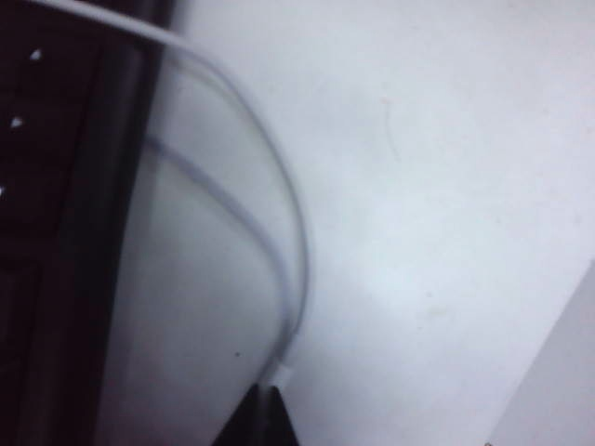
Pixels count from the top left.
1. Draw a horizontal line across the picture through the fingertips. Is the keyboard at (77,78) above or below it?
The keyboard at (77,78) appears above the fingertips in the picture.
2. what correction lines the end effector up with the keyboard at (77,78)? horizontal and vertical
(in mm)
Slide 60 millimeters left and 56 millimeters up.
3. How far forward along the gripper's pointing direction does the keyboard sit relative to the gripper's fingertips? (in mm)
Something like 67 millimeters.
